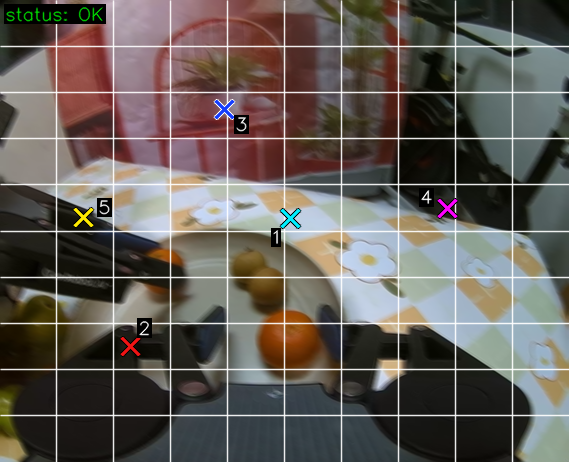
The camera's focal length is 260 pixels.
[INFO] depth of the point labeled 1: 11.2 in
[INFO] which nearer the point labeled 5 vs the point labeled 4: the point labeled 5
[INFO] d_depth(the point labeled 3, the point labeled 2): 26.1 in
